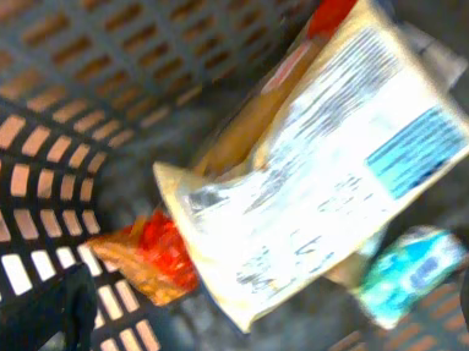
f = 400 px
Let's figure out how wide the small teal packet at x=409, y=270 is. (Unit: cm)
3.7 cm
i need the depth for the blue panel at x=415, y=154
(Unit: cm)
24.2 cm
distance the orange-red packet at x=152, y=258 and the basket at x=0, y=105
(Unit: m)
0.136 m
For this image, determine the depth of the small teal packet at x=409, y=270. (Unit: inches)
10.6 in
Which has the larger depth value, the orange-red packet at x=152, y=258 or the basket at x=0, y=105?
the orange-red packet
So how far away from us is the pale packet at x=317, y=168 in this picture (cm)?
24.9 cm
